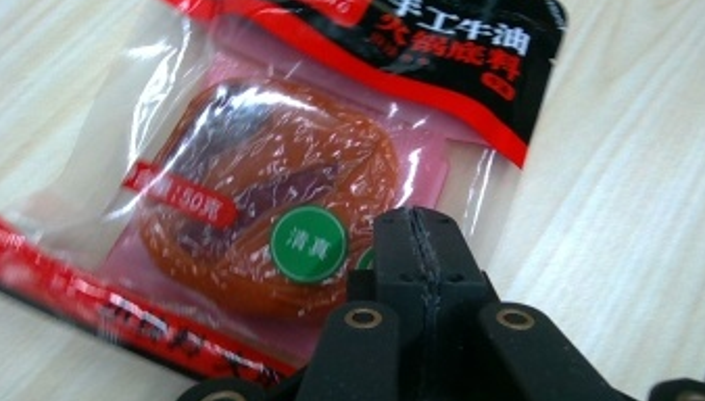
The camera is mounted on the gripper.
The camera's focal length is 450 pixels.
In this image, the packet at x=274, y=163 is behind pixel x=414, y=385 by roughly 0.045 meters.
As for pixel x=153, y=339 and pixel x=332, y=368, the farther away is pixel x=153, y=339.
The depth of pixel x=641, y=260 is 0.132 meters.
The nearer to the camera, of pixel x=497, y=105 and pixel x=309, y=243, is pixel x=309, y=243.
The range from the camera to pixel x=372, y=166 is 0.109 meters.
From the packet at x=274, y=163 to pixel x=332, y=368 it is 0.072 meters.
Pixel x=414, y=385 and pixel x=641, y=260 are 0.096 meters apart.
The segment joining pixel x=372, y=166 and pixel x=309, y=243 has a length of 0.024 meters.
